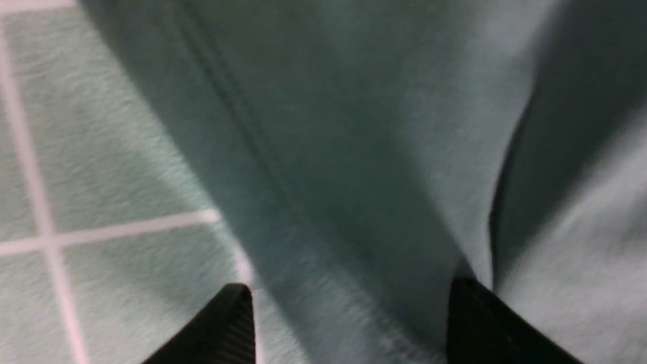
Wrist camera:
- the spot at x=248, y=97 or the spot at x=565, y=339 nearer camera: The spot at x=248, y=97.
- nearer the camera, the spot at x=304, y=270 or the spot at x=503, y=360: The spot at x=503, y=360.
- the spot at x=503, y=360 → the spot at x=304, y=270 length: 53mm.
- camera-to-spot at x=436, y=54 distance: 113mm.
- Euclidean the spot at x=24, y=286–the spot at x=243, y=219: 50mm.
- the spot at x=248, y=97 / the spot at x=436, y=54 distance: 42mm.
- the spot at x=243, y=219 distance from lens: 119mm.
